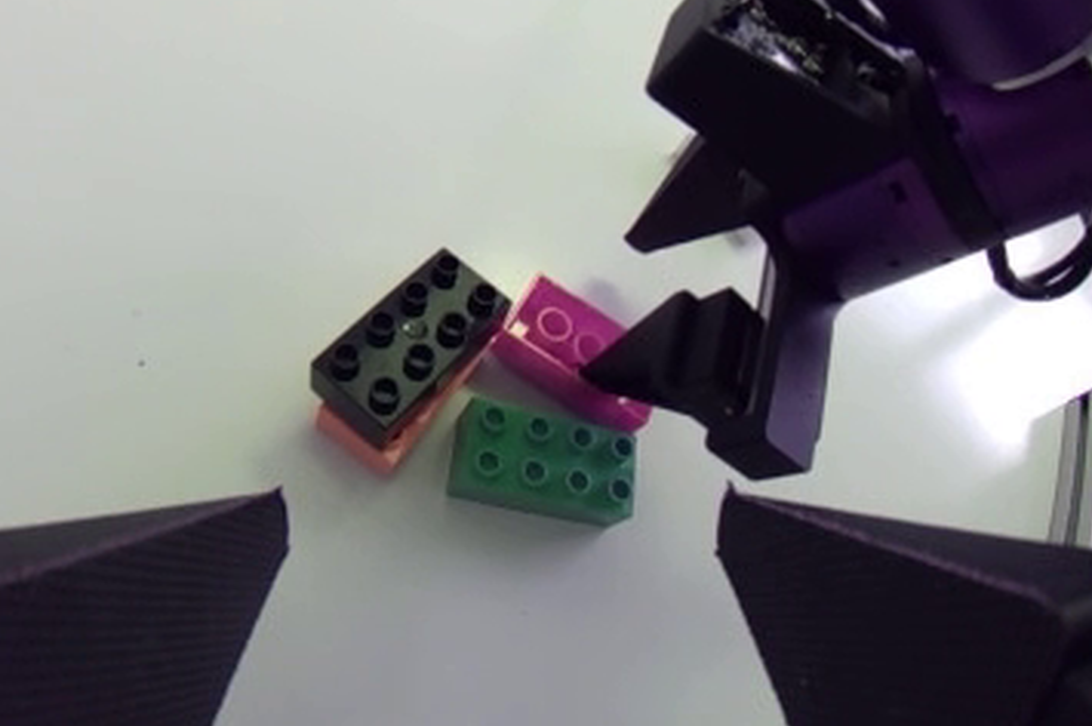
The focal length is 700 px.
Operator: Does the green brick at pixel (546, 462) fit in 4.4 cm of space side to side?
Robot: yes
Operator: Please, the length of the green brick at pixel (546, 462), in cm? Reply in plain English.
Robot: Somewhere around 6.5 cm.
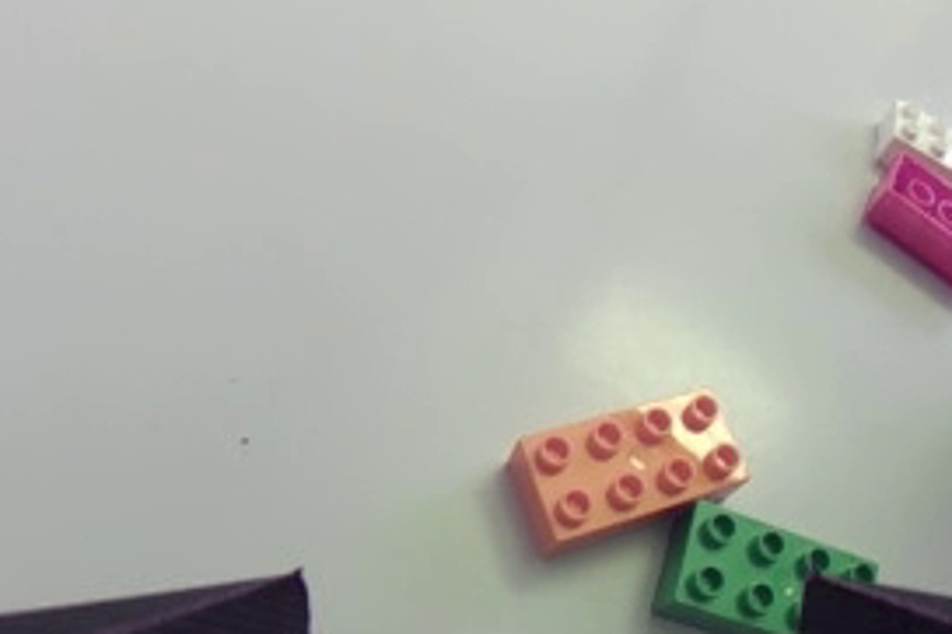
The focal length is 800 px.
Operator: Does the small orange brick at pixel (603, 471) fit in 7 cm of space side to side?
Robot: yes
